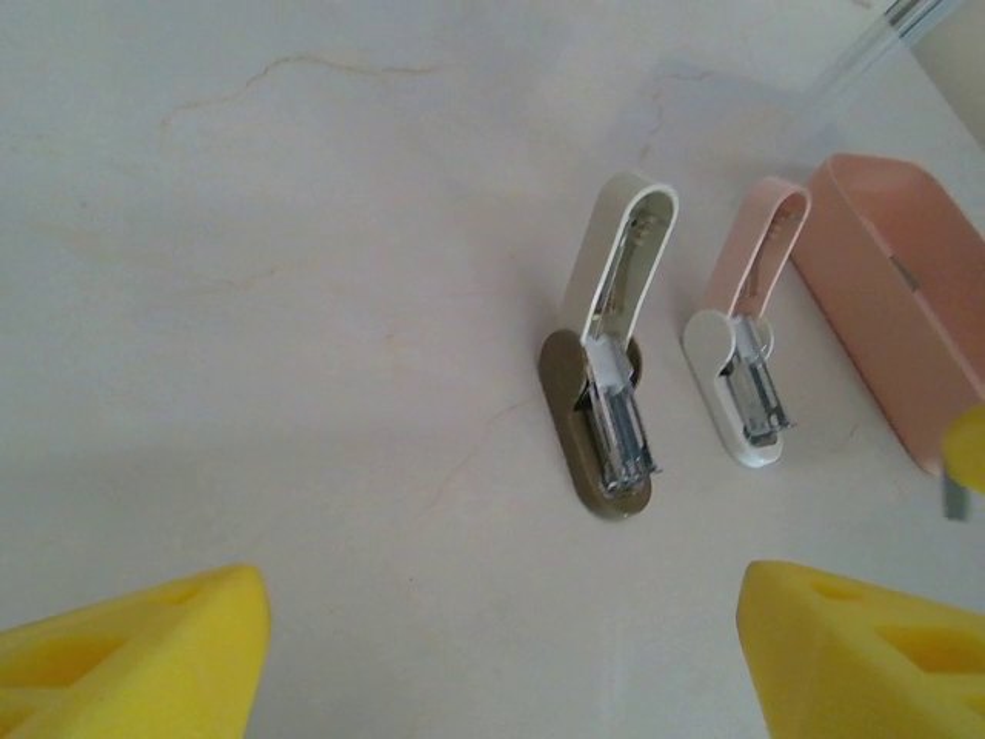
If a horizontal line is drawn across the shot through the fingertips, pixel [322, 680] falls below it.
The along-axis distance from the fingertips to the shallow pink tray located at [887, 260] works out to 217mm.
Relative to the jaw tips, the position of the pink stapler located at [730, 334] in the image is higher.
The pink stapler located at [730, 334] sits 182mm from the gripper's fingertips.
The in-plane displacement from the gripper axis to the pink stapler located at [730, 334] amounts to 92mm to the right and 21mm down.
